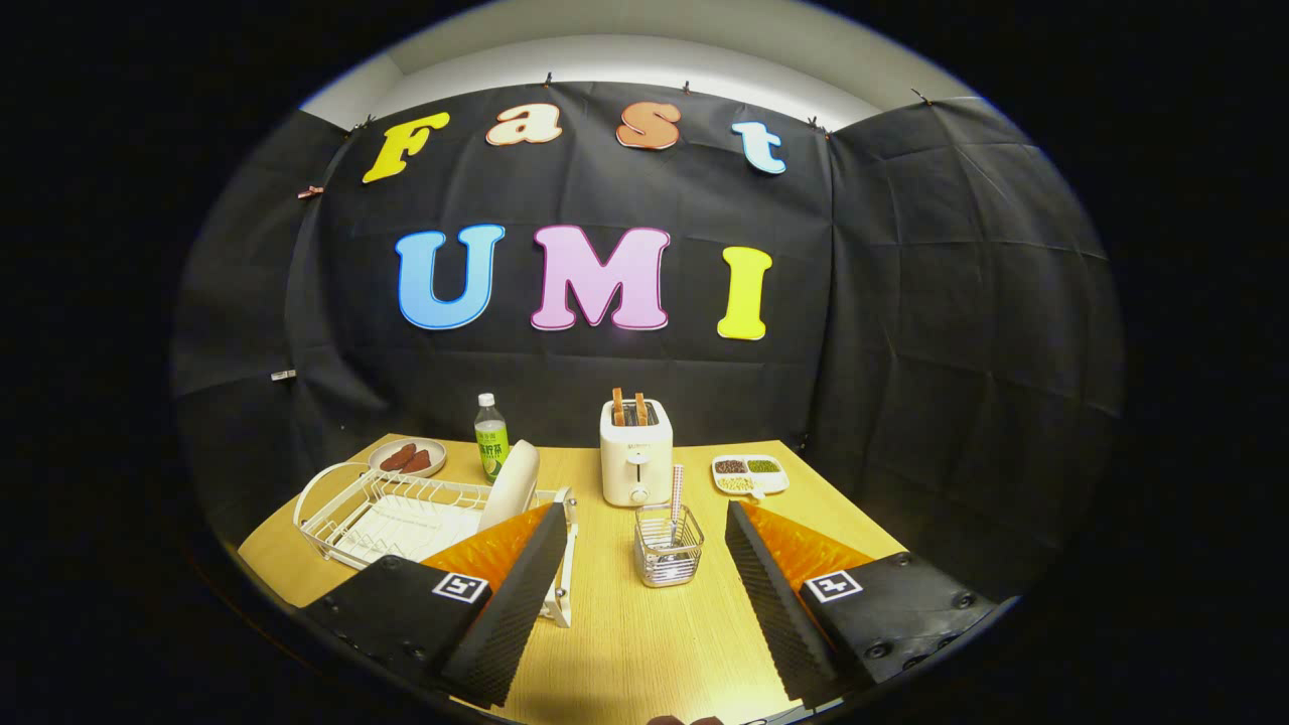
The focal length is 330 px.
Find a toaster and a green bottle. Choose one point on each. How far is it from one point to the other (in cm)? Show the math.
Toaster: pixel (632, 444), depth ≈ 50.2 cm
Green bottle: pixel (489, 424), depth ≈ 53.2 cm
Offset in the image plane ≈ 26.0 cm
Depth offset = 53.2 − 50.2 = 3.0 cm
Straight-line distance = √(offset in the image plane² + depth offset²) = √(26.0² + 3.0²) = 26.2 cm
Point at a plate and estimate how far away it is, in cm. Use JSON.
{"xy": [423, 444], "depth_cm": 64.8}
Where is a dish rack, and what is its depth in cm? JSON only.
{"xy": [400, 515], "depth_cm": 38.8}
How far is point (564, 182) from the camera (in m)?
0.711
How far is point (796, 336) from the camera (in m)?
0.959
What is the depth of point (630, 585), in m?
0.345
